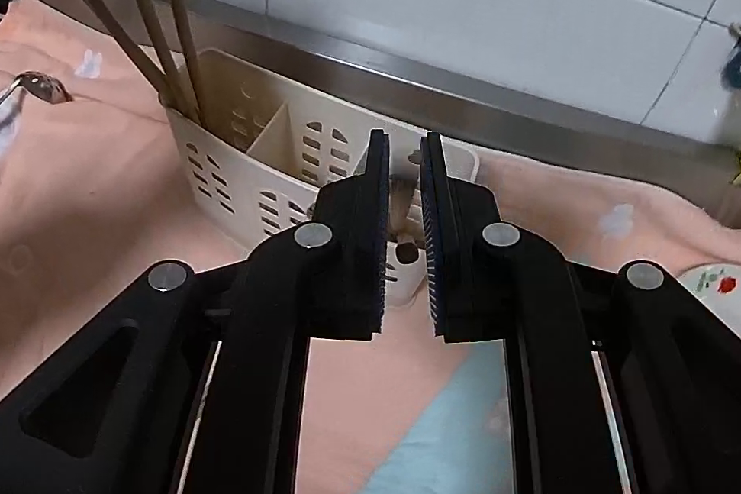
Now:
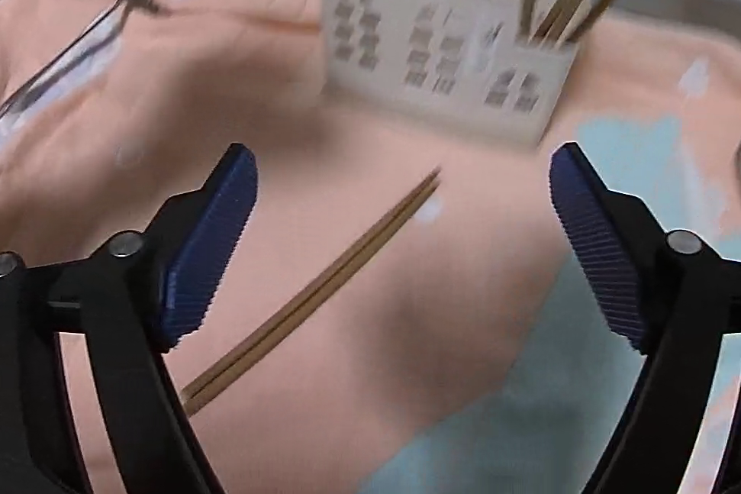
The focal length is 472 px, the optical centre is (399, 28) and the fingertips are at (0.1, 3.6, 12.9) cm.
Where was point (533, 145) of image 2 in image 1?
[404, 300]
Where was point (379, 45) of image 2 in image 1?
[231, 200]
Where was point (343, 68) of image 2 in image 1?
[208, 203]
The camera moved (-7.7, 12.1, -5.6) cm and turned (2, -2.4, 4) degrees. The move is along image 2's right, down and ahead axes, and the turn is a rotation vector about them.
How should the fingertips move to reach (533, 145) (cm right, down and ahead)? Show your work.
Same point in image 1: (404, 300)
Lens distortion: too large to triangulate
Depth by eye ~ 35.8 cm
Right of the camera ~ 10.7 cm
Down from the camera ~ 9.4 cm
Offset = (right, down, depth) - fingertips = (10.7, 9.4, 35.8) - (0.1, 3.6, 12.9) = (10.6, 5.8, 22.9) cm
Between the fingers? no
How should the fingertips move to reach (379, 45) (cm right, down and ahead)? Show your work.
Same point in image 1: (231, 200)
Lens distortion: too large to triangulate
Depth by eye ~ 34.6 cm
Right of the camera = (x - centre x) * depth / focal length = (379 - 399) * 34.6 / 472 = -1.5 cm
Down from the camera = (y - centre y) * depth / focal length = (45 - 28) * 34.6 / 472 = 1.2 cm
Offset = (right, down, depth) - fingertips = (-1.5, 1.2, 34.6) - (0.1, 3.6, 12.9) = (-1.6, -2.4, 21.7) cm
Between the fingers? no
